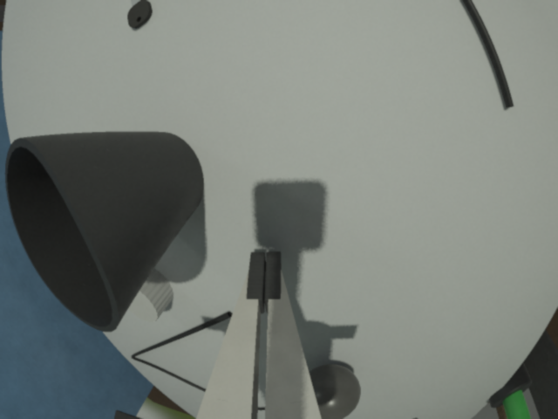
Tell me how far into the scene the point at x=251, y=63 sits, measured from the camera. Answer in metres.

It's about 0.104 metres away.

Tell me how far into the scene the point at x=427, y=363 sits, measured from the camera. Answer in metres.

It's about 0.170 metres away.

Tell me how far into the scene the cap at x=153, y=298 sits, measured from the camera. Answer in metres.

It's about 0.156 metres away.

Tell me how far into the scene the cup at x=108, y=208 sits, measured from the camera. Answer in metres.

It's about 0.057 metres away.

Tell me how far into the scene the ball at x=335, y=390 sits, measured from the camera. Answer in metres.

It's about 0.144 metres away.

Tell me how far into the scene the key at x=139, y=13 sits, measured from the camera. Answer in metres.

It's about 0.093 metres away.

